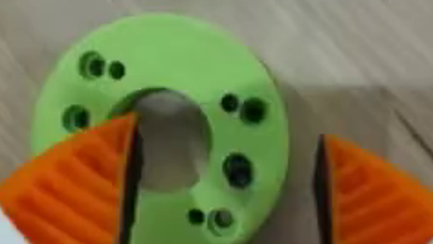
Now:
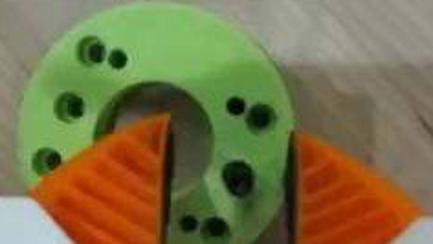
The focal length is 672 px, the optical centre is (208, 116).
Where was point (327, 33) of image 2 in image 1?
[311, 37]
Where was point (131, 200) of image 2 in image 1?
moved
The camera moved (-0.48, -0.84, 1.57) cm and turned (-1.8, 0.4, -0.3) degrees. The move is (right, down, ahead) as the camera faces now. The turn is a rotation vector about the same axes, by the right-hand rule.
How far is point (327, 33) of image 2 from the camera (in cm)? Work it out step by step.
Same point in image 1: (311, 37)
Lens distortion: small
Corrected for the turn = (311, 37) rotated by (1.8, -0.4, 0.3) degrees = (307, 16)
Disparity in x = 307 - 327 = -20 px
Pixels from centre = 307 - 208 = 99 px
Depth = (focal length · move right - pixels from centre · move ahead) / disparity = (672 · (-0.48) - 99 · 1.57) / (-20) = (-322.56 - 155.43) / (-20) = -477.99 / (-20) = 23.9 cm
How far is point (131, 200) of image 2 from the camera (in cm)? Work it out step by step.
Same point in image 1: it moved, so can't triangulate
Estimated depth ≈ 16.9 cm
